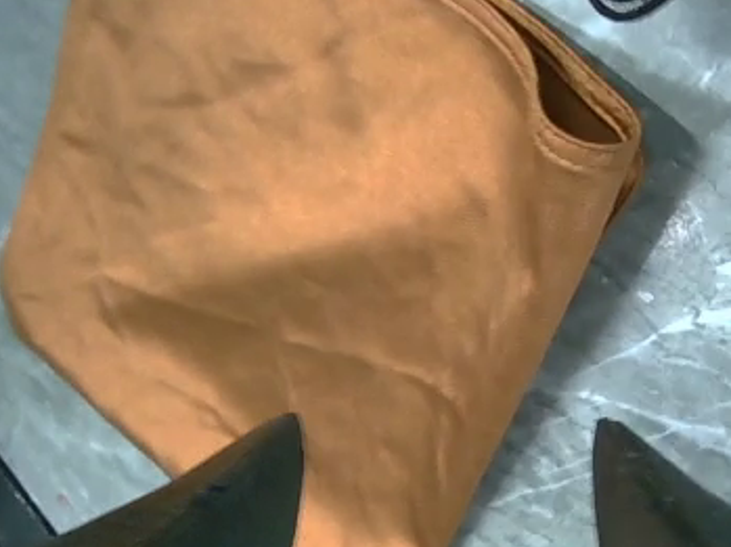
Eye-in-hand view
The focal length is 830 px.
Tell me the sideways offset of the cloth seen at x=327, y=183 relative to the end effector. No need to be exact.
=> 45 millimetres left
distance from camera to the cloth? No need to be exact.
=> approx. 279 millimetres
